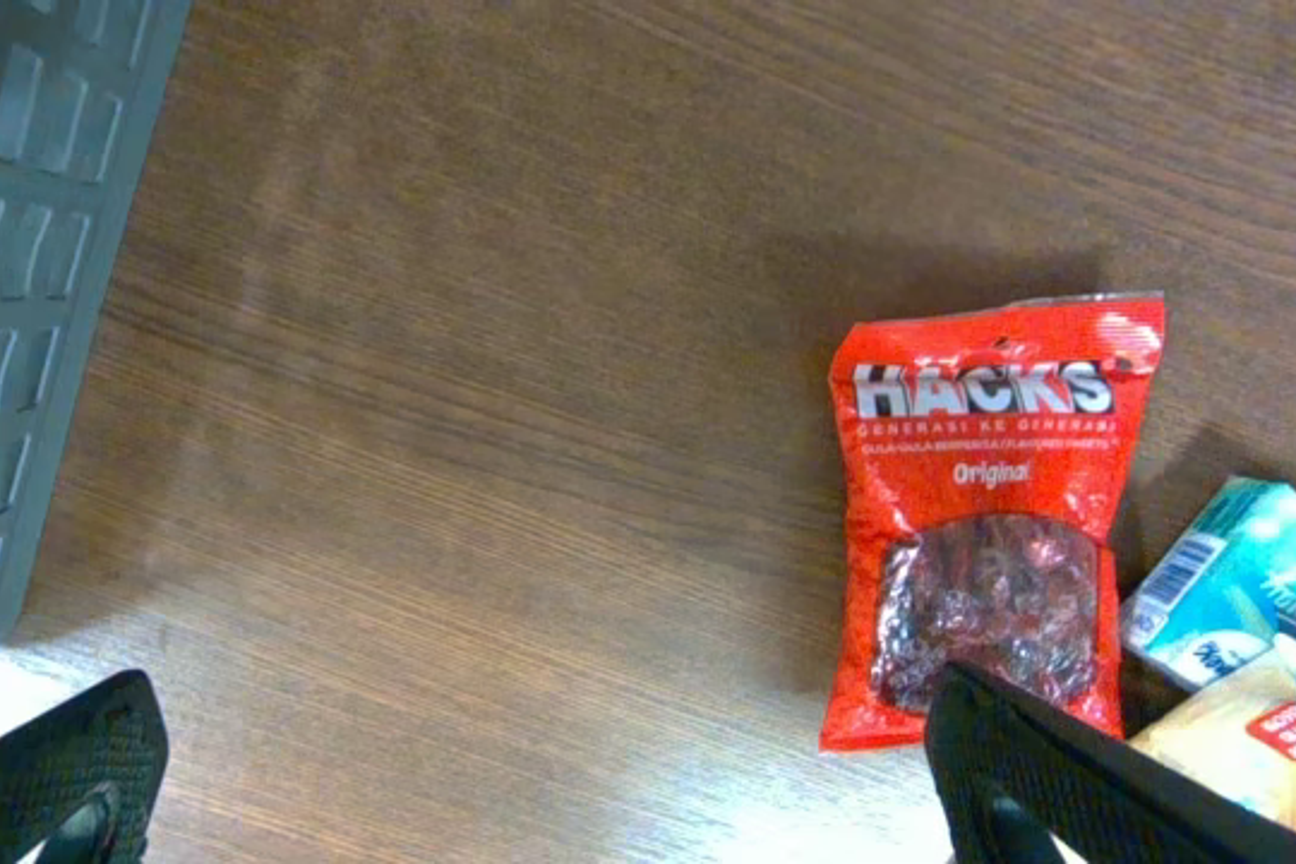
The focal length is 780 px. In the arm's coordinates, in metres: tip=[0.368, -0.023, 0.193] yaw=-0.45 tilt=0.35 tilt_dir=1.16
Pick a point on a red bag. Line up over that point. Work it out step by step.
Red bag: at (990, 399)
Where the gripper would land: (557, 463)
Error right in the image ≈ 0.147 m
Error up in the image ≈ 0.028 m
Image right, in the arm's axes = (cos(yaw), sin(yaw)) = (cos(-0.45), sin(-0.45)) = (0.900, -0.435)
Image up, in the arm's axes = (-sin(yaw), cos(yaw)) = (0.435, 0.900)
Move = error right × image right + error up × image up = 0.147 × (0.900, -0.435) + 0.028 × (0.435, 0.900) = (0.144, -0.039) m
Target = tip + move = (0.368, -0.023) + (0.144, -0.039) = (0.512, -0.062) m
Length of the move = √(0.144² + (-0.039)²) = 0.149 m
Lined up already (within 0.02 m)? 0.149 ≥ 0.02, so no
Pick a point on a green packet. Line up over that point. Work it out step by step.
Green packet: at (1230, 584)
Where the gripper would land: (557, 463)
Error right in the image ≈ 0.238 m
Error up in the image ≈ -0.037 m
Image right, in the arm's axes = (cos(yaw), sin(yaw)) = (cos(-0.45), sin(-0.45)) = (0.900, -0.435)
Image up, in the arm's axes = (-sin(yaw), cos(yaw)) = (0.435, 0.900)
Move = error right × image right + error up × image up = 0.238 × (0.900, -0.435) + (-0.037) × (0.435, 0.900) = (0.198, -0.137) m
Target = tip + move = (0.368, -0.023) + (0.198, -0.137) = (0.566, -0.160) m
Length of the move = √(0.198² + (-0.137)²) = 0.241 m
Lined up already (within 0.02 m)? 0.241 ≥ 0.02, so no
